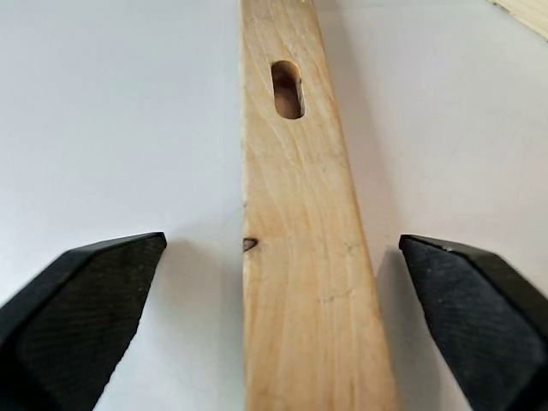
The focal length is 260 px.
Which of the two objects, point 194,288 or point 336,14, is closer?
point 194,288

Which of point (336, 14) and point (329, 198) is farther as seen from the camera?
point (336, 14)

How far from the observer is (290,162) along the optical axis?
83 mm

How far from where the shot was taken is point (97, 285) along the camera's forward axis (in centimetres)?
6.5

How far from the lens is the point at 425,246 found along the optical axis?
0.079 meters

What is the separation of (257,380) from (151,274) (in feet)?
0.150

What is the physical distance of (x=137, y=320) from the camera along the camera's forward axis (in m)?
0.078

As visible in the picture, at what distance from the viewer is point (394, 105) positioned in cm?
12.9

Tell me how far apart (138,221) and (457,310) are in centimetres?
11.0

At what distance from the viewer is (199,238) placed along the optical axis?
10.2cm

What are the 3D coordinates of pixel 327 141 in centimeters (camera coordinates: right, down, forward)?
(1.6, -2.8, 8.8)

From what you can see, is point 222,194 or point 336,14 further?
point 336,14

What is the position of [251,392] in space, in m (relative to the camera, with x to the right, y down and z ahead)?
(-0.007, 0.042, 0.065)

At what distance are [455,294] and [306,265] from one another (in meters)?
0.038

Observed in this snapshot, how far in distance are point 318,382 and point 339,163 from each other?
0.211 ft

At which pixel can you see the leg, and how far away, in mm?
[299, 214], 78 mm

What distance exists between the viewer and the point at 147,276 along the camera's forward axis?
3.22 inches

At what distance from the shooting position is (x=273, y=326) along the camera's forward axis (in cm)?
7.0
